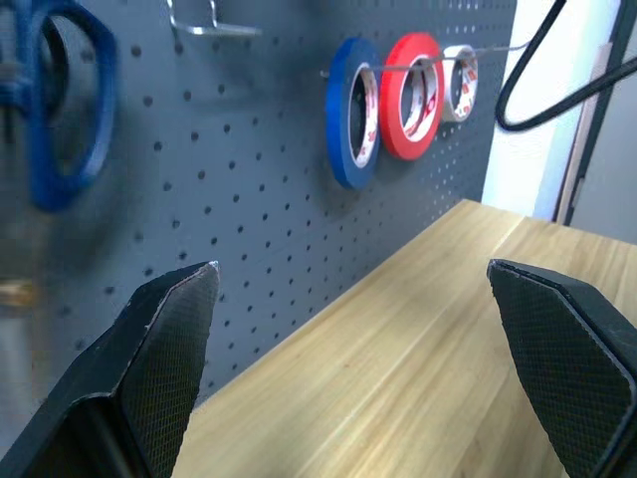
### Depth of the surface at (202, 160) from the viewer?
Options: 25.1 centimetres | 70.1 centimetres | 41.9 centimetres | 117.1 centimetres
25.1 centimetres

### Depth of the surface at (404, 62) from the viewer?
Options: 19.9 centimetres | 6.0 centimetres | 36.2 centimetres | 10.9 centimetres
36.2 centimetres

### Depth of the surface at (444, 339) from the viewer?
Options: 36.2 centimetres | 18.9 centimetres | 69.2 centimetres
36.2 centimetres

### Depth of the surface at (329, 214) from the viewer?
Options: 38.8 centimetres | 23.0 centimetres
38.8 centimetres

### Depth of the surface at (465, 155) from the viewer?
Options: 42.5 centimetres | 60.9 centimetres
60.9 centimetres

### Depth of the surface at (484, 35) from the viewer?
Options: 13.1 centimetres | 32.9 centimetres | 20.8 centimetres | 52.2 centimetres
52.2 centimetres

